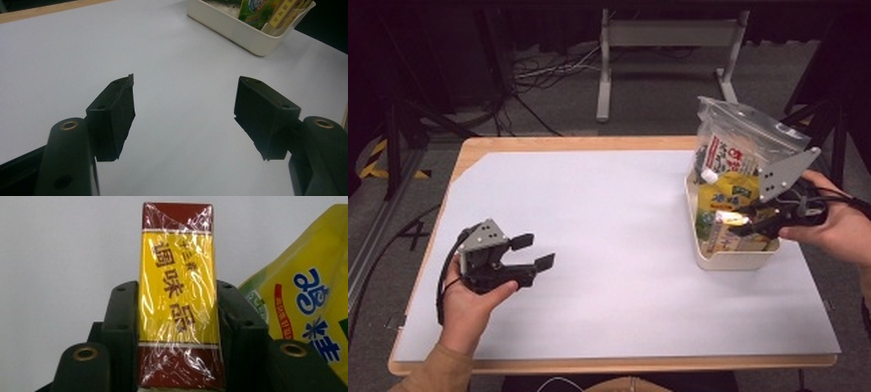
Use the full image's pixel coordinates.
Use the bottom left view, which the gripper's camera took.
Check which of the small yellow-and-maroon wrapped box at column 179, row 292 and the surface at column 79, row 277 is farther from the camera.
surface at column 79, row 277
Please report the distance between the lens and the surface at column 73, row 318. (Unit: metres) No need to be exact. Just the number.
0.26
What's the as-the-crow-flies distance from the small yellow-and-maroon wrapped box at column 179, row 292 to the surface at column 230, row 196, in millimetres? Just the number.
269
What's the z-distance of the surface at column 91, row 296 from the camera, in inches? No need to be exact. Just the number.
11
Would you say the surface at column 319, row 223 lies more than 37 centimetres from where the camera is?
No
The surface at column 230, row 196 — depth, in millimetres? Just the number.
332
